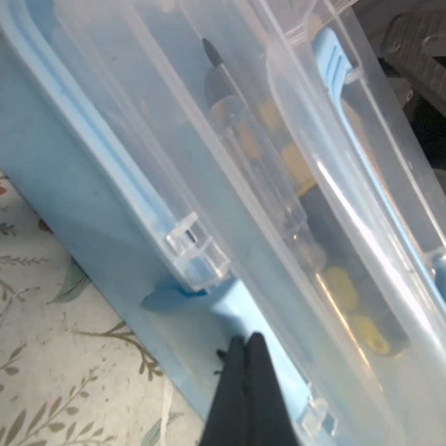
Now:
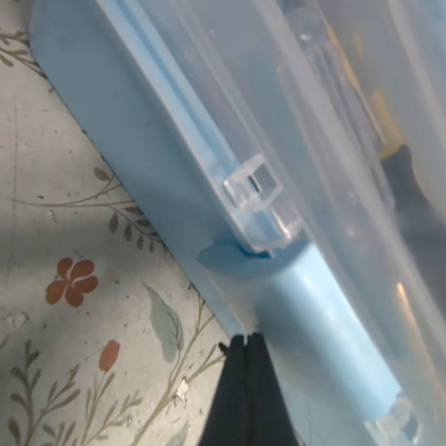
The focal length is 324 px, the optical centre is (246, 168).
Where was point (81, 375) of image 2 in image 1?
out of view
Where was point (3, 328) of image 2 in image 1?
out of view
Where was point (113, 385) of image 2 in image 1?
out of view
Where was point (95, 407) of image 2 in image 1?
out of view
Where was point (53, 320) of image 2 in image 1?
out of view
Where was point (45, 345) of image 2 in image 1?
out of view
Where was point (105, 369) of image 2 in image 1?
out of view
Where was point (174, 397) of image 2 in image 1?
out of view
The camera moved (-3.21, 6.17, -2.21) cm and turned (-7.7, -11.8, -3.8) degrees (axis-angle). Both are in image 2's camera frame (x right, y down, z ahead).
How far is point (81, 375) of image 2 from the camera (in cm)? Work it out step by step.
Match in image 1: out of view, so can't triangulate
Depth ~ 11.4 cm
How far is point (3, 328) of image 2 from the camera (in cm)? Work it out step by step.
Match in image 1: out of view, so can't triangulate
Depth ~ 10.4 cm
